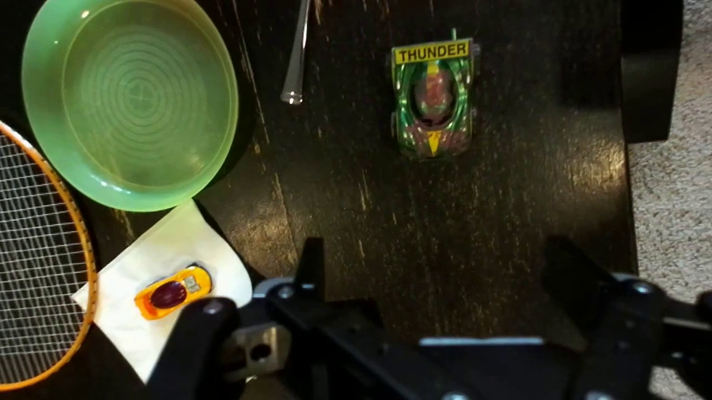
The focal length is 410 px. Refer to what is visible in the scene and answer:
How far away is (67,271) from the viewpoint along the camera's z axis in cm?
39.4

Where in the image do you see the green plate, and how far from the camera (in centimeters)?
[41,106], 34.6 centimeters

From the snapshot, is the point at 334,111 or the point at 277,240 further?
the point at 277,240

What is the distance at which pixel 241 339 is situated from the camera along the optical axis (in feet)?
0.353

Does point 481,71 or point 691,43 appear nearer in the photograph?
point 481,71

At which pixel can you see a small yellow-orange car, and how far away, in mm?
(172, 292), 364 mm

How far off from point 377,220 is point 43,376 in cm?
38.2

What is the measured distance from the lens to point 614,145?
296 millimetres

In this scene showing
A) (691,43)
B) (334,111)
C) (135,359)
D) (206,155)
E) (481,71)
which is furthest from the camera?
(691,43)

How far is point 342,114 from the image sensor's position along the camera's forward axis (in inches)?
12.75

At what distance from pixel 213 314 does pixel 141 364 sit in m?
0.369

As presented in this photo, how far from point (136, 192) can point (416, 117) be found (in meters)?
0.253

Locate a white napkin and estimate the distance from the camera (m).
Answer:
(222, 271), 0.367 m

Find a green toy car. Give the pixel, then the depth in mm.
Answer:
[434,106], 265 mm

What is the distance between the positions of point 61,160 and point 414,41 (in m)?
0.313

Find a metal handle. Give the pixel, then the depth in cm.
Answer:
[298,60], 31.9 cm

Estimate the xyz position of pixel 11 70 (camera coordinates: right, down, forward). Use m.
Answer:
(-0.307, -0.117, 0.361)

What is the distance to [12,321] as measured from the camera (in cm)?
41.5

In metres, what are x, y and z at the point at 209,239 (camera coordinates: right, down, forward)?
(-0.133, 0.032, 0.363)

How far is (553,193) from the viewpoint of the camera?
310 millimetres

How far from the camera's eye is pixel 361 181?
0.333 meters

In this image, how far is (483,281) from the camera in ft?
1.092
